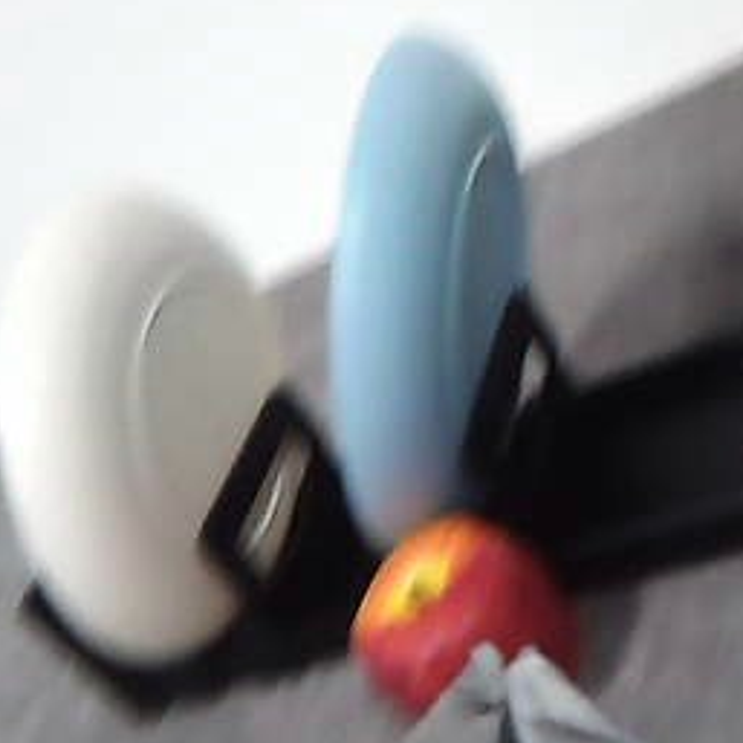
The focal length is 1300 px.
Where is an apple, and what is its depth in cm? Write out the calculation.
Pixel: (455, 608)
Edge pixels: (350, 640), (552, 579)
Apparent span = √((552 - 350)² + (640 - 579)²) = 211 px
Actual span ≈ 6.9 cm
Distance = focal length · actual span / apparent span = 1300 · 6.9 / 211 = 42.5 cm
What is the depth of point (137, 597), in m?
0.486
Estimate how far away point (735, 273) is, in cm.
59.1
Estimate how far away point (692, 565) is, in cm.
45.8
